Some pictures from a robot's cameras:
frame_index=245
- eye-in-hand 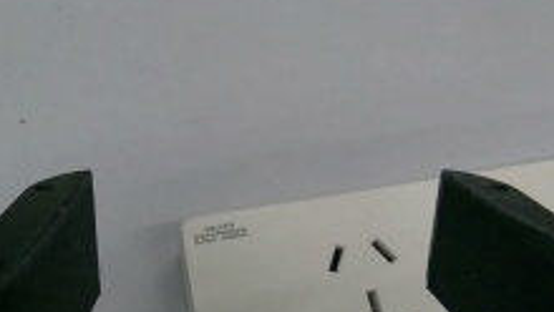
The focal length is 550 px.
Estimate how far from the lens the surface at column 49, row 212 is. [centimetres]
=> 8.4 cm
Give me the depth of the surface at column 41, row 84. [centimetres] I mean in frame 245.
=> 20.6 cm
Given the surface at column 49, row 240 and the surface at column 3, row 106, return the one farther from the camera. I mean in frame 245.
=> the surface at column 3, row 106
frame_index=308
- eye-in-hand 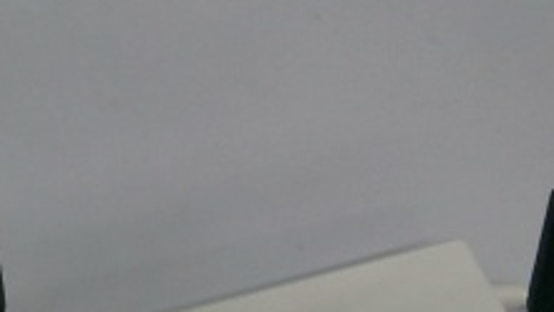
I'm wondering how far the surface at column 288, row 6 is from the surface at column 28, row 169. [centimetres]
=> 16.4 cm
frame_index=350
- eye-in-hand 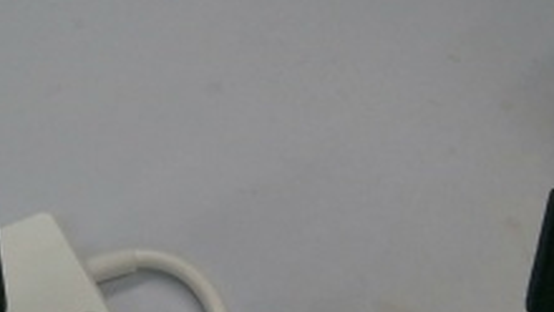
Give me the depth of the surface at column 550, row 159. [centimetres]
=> 30.0 cm
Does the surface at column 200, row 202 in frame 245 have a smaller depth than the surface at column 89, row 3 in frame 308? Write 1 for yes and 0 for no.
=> 1
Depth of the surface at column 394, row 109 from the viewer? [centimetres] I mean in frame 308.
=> 27.6 cm
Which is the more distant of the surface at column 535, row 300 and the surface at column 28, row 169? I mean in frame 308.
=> the surface at column 28, row 169
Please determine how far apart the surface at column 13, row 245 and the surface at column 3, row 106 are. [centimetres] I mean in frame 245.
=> 14.6 cm
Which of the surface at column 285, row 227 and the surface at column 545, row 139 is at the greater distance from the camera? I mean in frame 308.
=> the surface at column 545, row 139
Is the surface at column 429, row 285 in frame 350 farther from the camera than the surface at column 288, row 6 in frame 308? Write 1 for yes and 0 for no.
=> 0
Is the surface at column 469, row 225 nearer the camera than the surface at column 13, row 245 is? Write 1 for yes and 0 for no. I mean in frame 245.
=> 0
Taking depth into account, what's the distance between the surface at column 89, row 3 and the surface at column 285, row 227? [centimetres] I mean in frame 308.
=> 15.7 cm
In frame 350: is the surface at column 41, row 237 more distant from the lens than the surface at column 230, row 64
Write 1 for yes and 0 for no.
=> 0
